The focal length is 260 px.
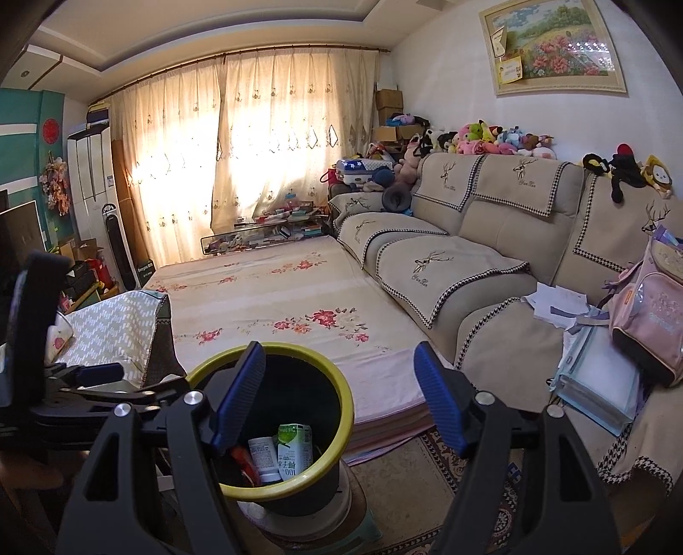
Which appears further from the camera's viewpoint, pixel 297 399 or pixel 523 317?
pixel 523 317

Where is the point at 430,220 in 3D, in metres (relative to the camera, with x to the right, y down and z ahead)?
(0.665, -0.434, 1.785)

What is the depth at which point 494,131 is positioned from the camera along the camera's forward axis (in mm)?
1278

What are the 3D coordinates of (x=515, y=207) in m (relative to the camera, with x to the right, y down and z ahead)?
(0.903, -0.372, 1.085)

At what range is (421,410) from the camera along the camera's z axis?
786 mm

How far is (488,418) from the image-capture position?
0.063 m

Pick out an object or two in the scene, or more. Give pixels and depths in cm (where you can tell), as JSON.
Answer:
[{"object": "patterned rug", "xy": [427, 483], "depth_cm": 63.1}, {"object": "pink backpack", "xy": [649, 316]}]

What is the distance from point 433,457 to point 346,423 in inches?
29.16

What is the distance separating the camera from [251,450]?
1.222 feet

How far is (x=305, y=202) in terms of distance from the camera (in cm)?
270.2

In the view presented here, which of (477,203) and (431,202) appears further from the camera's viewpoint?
(431,202)

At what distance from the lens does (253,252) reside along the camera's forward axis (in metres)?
2.319

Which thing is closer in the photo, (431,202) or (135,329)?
(135,329)

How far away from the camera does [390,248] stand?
1.345 meters

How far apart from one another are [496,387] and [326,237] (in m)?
2.106

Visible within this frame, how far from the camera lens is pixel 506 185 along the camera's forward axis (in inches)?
44.52

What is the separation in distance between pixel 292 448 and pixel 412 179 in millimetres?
2186

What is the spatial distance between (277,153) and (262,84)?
2.693 ft
